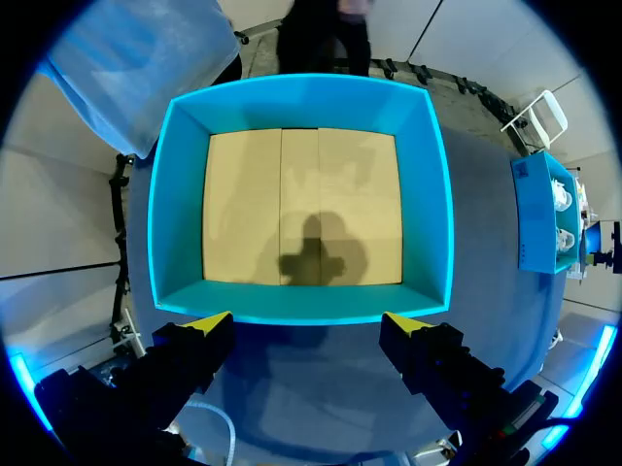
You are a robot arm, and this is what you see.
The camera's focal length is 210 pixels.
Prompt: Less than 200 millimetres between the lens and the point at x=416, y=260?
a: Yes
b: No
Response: b

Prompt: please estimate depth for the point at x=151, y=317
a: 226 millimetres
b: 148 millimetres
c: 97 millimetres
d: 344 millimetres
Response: d

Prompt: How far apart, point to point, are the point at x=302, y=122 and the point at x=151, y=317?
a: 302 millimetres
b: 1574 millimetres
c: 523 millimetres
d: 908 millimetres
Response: c

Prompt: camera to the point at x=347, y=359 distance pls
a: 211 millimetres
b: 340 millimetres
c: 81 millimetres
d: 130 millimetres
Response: b

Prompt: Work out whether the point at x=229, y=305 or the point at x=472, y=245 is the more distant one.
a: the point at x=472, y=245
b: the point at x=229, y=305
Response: a

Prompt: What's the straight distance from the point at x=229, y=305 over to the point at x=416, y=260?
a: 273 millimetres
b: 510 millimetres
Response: a

